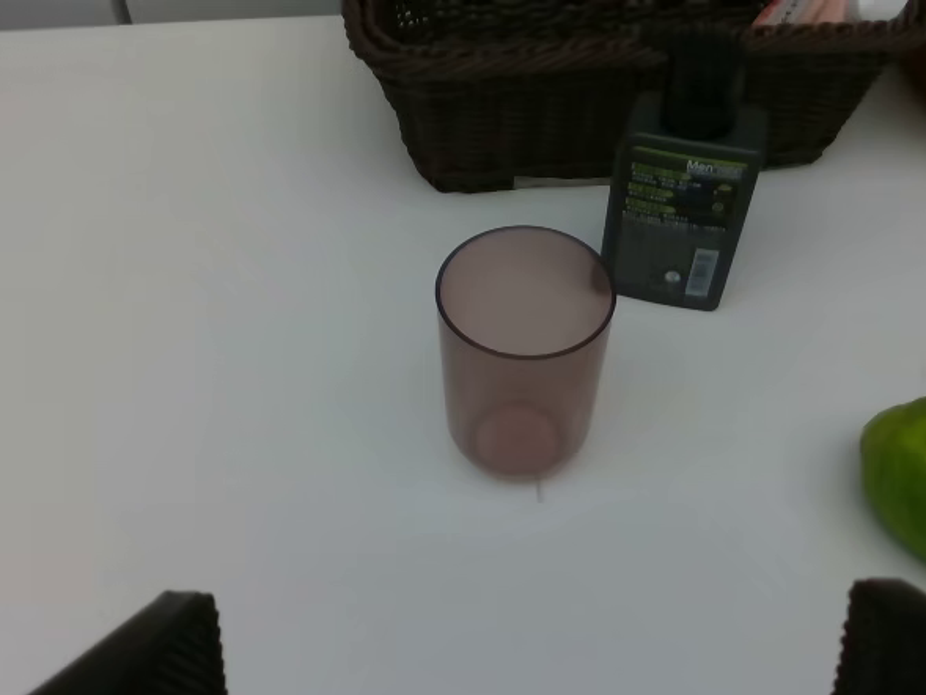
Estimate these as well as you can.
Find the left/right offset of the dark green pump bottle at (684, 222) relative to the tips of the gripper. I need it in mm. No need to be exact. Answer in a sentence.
The arm's lateral step to align the jaws with the dark green pump bottle at (684, 222) is 81 millimeters right.

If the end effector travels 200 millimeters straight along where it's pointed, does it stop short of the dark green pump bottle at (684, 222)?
Yes

